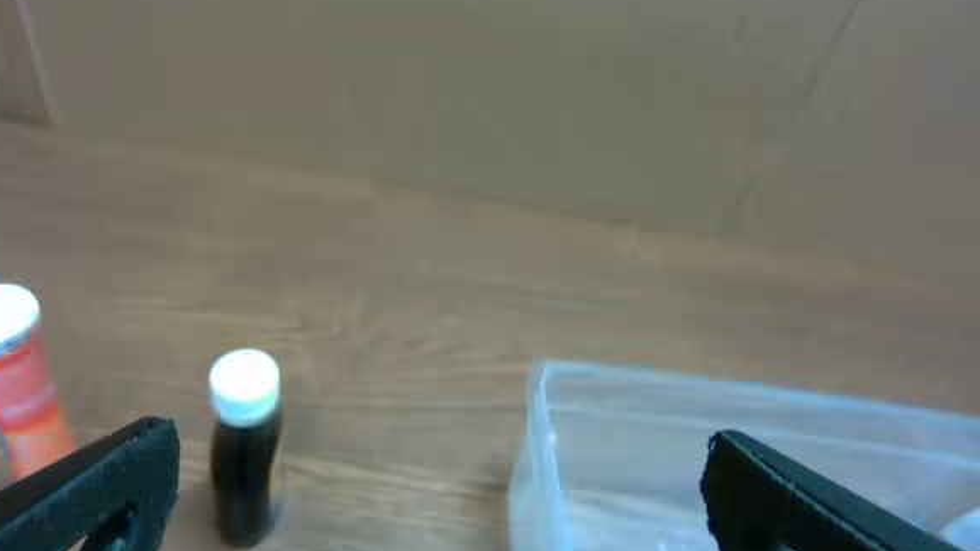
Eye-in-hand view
Is the white cap near (x=243, y=378) neither right of the centre nor in the exact middle of the photo? Format: JSON
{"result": "yes"}
Suppose the picture is rotated 270 degrees clockwise. Is the white cap near (x=243, y=378) then in the top or bottom half? Format: JSON
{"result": "bottom"}
